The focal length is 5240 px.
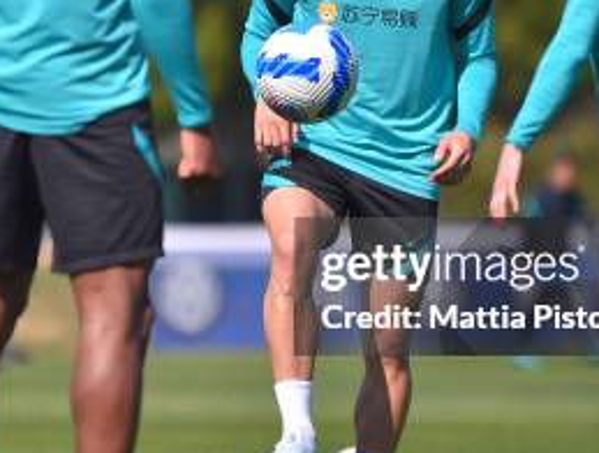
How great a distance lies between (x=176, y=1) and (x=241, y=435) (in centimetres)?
2197

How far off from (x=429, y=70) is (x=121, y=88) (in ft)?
18.3

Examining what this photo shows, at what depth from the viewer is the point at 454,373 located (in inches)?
2149

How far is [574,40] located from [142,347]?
21.7 ft

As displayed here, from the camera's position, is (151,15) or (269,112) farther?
(269,112)

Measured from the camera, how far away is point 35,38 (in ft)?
45.0

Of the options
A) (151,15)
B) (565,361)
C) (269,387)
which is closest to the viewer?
(151,15)

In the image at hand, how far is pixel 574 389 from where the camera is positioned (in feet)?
155

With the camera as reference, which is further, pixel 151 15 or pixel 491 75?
pixel 491 75

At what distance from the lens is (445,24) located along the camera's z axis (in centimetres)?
1923

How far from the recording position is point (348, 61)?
18.2 meters

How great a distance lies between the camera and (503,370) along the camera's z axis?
182 feet

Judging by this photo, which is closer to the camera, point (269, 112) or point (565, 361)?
point (269, 112)

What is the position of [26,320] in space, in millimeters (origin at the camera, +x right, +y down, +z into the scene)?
(-3427, 1177, 65852)

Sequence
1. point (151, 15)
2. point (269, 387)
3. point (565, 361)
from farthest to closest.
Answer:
point (565, 361), point (269, 387), point (151, 15)

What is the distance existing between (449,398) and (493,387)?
4206mm

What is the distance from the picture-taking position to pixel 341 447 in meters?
31.3

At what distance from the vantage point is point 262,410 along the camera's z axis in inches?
1610

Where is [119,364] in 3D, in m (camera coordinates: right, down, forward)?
(-0.47, 0.36, 13.71)

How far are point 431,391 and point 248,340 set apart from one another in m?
17.6

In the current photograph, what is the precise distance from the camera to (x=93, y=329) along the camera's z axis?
45.1 feet

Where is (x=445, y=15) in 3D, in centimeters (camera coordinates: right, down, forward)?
(53, -77, 1916)

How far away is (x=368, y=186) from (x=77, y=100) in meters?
5.49
